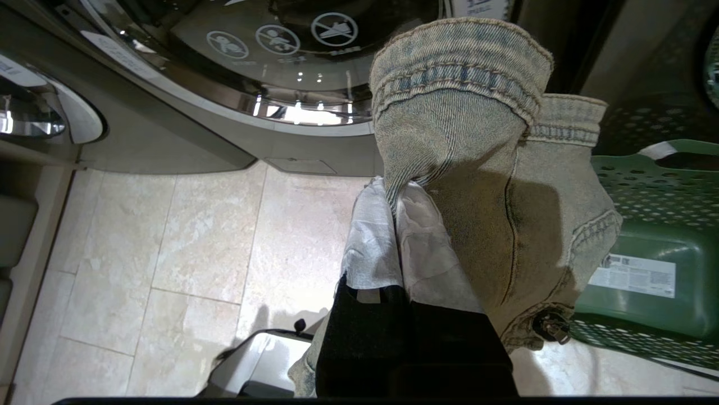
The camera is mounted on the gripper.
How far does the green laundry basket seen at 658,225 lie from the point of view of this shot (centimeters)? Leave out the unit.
73.2
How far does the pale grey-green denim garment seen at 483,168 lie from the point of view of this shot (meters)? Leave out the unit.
0.147
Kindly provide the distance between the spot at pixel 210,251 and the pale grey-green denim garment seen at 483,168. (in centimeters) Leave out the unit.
106.2
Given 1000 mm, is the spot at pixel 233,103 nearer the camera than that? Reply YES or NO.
YES
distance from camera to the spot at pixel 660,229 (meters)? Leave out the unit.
0.733
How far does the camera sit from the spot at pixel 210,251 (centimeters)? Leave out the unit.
107.4
